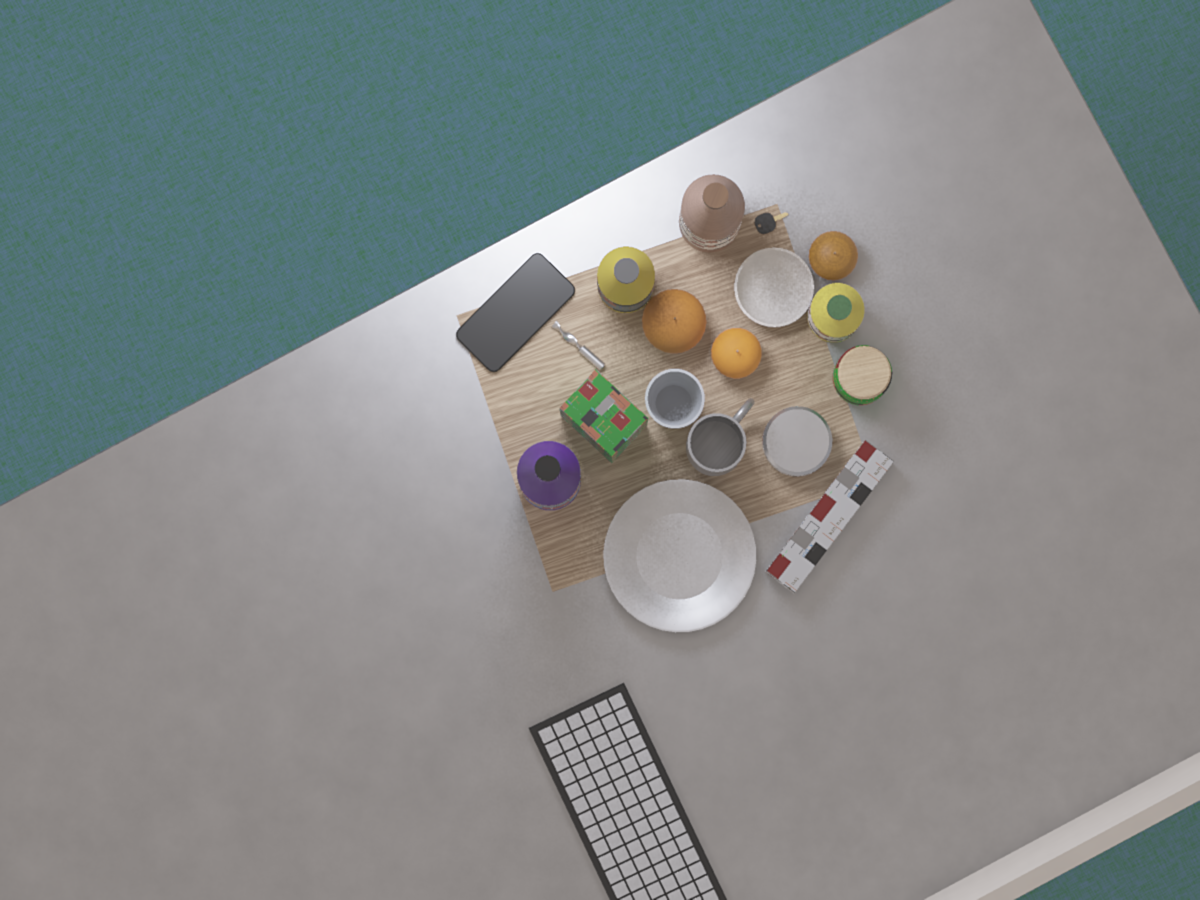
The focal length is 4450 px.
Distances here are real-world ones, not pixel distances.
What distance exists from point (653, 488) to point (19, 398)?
1209mm

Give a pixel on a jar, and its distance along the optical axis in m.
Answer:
[862, 375], 5.388 m

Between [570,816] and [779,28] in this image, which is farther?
[779,28]

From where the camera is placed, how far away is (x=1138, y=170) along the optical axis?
20.631 ft

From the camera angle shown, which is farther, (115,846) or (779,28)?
(779,28)

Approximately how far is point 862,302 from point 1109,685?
22.24 inches

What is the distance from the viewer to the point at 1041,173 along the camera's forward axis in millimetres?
5498

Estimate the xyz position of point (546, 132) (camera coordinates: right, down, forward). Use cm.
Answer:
(-7.6, -44.9, 629.1)

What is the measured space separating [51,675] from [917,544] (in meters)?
1.08

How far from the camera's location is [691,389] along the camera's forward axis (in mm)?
5448

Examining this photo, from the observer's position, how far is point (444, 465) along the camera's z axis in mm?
5479

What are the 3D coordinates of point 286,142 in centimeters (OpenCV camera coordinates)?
(-44.3, -43.5, 629.0)

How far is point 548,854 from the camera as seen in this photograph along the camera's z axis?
5.45m

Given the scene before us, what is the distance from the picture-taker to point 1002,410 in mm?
5483

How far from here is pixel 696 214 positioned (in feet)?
17.31

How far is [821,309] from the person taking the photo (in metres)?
5.38

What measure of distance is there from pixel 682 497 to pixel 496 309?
0.33 metres
